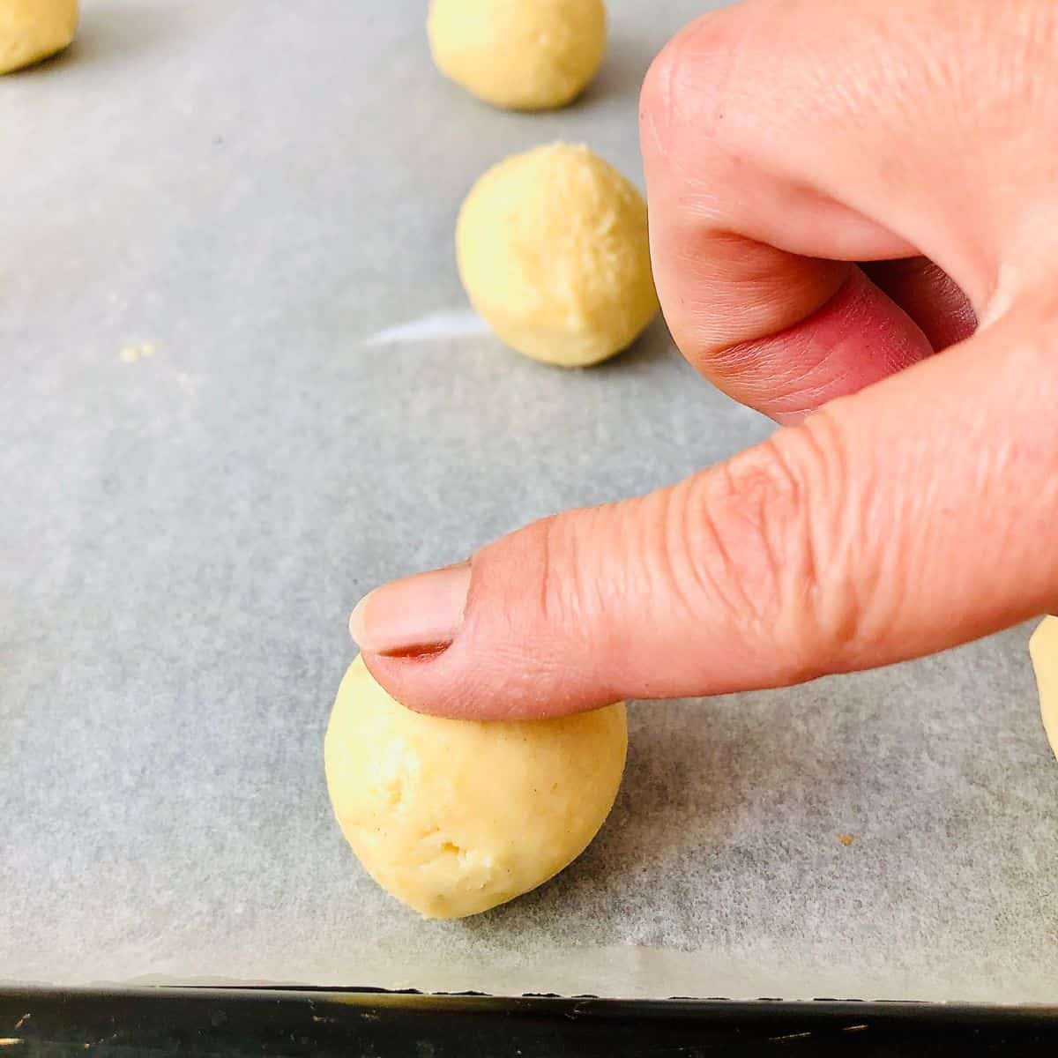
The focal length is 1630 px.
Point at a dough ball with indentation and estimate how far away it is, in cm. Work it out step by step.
Location: (465, 795)
Opposite edges: (328, 787), (612, 804)
Size in pixels = sqrt((612 - 328)**2 + (804 - 787)**2) = 285 px
Physical size ~ 2.6 cm
Depth = focal length * physical size / size in pixels = 1630 * 2.6 / 285 = 14.9 cm
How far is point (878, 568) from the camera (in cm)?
11.0
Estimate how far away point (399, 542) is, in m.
0.188
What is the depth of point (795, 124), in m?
0.120
